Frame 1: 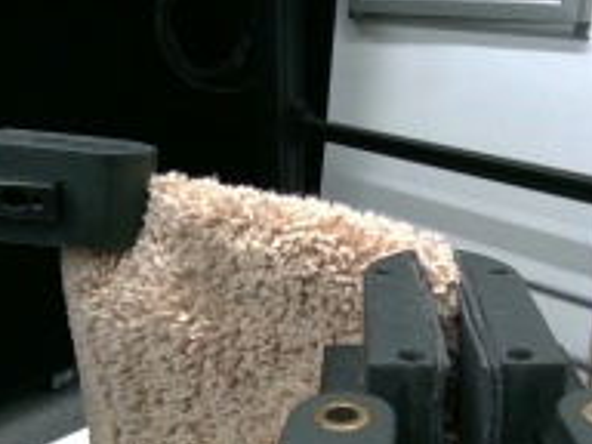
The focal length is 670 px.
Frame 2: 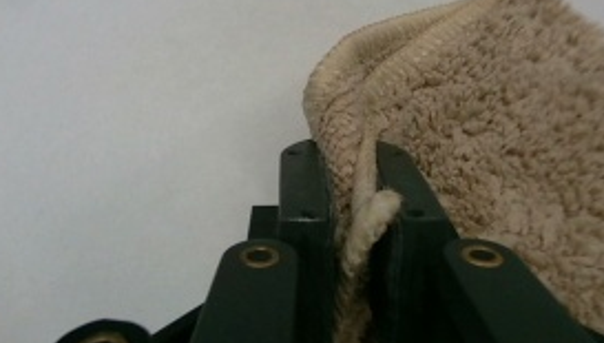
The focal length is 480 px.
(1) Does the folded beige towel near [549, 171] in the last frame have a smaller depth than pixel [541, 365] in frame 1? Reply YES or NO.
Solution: NO.
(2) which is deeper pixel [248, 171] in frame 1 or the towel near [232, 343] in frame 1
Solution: pixel [248, 171] in frame 1
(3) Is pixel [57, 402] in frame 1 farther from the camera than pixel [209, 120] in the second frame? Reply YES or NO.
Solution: YES.
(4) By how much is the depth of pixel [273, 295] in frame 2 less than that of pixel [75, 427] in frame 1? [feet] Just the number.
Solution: 5.2
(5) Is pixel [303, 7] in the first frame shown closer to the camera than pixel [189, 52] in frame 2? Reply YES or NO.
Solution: NO.
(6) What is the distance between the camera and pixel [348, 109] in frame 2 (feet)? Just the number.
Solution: 0.3
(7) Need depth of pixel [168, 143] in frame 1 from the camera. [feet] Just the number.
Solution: 5.3
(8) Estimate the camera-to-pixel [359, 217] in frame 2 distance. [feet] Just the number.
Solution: 0.3
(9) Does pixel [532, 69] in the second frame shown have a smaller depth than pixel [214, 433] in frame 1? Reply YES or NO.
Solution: YES.
